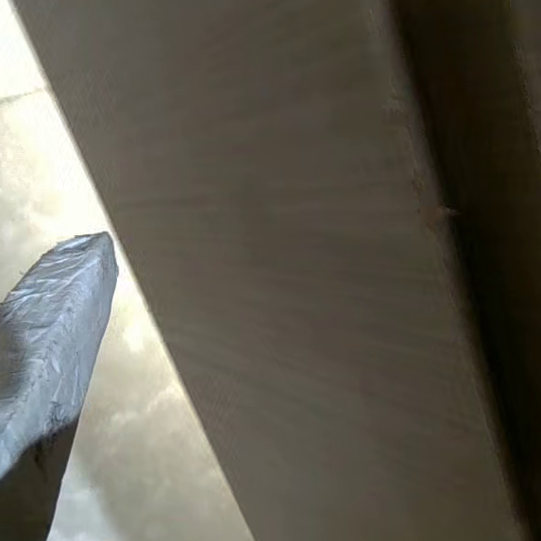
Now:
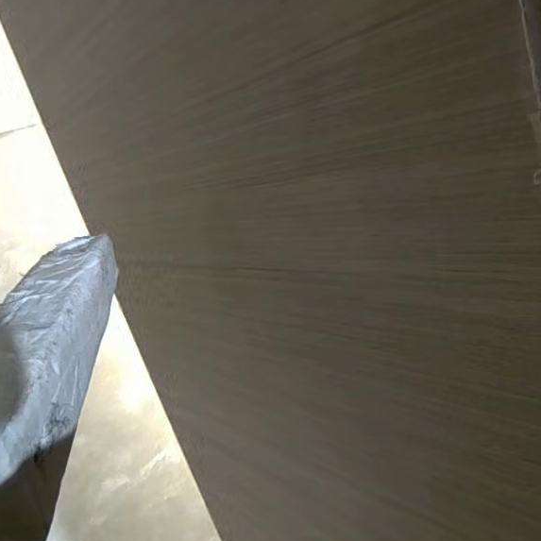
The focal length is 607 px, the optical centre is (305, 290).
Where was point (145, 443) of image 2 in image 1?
[150, 382]
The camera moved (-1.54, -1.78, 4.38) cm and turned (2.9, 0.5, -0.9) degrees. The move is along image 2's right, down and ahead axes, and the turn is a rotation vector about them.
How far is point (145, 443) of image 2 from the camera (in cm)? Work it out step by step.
Same point in image 1: (150, 382)
Lens distortion: small
With the camera's turn undone = (150, 382) rotated by (-2.9, -0.5, 0.9) degrees = (141, 411)
Disparity in y = 411 - 443 = -32 px
Pixels from centre = 411 - 290 = 121 px
Depth = (focal length * move down - pixels from centre * move ahead) / disparity = (607 * (-1.78) - 121 * 4.38) / (-32) = (-1080.46 - 529.98) / (-32) = -1610.44 / (-32) = 50.3 cm
